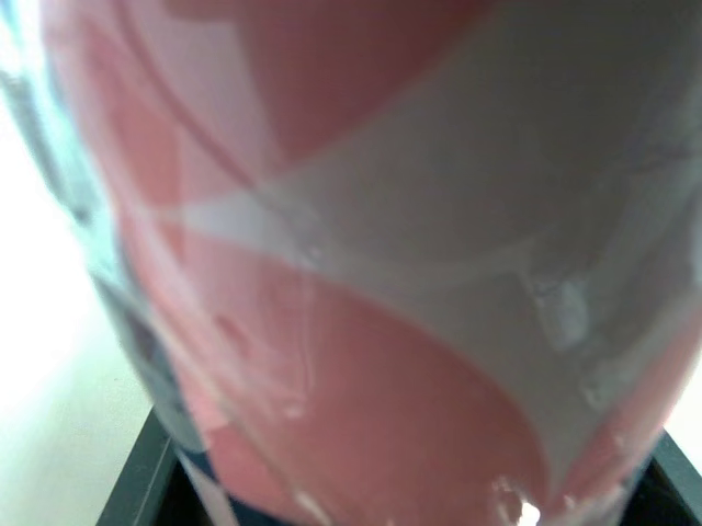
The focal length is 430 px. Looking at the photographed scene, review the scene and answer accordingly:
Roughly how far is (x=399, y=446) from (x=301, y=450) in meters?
0.014

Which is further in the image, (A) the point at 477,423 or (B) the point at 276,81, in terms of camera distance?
(B) the point at 276,81

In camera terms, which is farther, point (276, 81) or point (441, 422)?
point (276, 81)

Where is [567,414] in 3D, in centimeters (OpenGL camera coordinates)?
(3.7, -2.6, -7.3)

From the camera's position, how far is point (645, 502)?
60 millimetres

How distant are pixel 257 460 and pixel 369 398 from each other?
1.9 cm

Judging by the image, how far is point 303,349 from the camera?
0.073 meters

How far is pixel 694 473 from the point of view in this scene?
0.195ft

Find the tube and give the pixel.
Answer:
(384, 274)

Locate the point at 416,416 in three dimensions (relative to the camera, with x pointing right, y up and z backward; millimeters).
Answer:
(10, -24, -65)

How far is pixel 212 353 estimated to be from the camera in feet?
0.248

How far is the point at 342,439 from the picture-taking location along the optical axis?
62mm

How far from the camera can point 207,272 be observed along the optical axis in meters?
0.089

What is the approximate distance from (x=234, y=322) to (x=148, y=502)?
3.2 centimetres

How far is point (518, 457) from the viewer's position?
6.4cm

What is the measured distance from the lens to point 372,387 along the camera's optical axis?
6.8cm

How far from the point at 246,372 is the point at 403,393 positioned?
2.6cm
